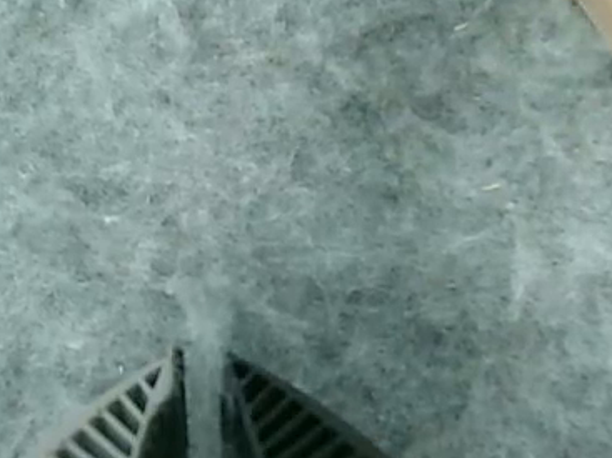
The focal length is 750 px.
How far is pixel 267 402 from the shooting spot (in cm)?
12.0

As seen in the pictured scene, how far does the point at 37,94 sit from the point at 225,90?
4.2 cm

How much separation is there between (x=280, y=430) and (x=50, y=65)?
103 millimetres

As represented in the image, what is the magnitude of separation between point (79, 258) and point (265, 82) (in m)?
0.056

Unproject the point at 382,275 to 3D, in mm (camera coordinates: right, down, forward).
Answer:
(16, 10, 158)

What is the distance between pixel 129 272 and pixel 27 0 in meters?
0.068

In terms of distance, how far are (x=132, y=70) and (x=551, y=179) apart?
0.094 m

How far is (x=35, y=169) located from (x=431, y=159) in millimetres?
85

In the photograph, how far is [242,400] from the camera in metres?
0.118

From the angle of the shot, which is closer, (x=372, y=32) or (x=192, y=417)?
(x=192, y=417)

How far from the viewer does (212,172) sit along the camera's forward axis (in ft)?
0.534

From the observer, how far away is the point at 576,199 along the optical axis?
6.45 inches

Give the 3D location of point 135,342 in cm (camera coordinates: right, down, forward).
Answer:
(-3.5, 2.3, 15.2)

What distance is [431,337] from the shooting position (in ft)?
0.507

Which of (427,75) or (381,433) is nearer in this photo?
(381,433)

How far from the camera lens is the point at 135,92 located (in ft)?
0.549

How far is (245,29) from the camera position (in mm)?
173

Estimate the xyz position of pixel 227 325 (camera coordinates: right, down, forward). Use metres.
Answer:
(-0.016, 0.020, 0.153)

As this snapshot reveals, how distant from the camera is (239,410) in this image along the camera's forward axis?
118mm

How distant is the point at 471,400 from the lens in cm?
15.1

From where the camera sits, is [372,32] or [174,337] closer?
[174,337]
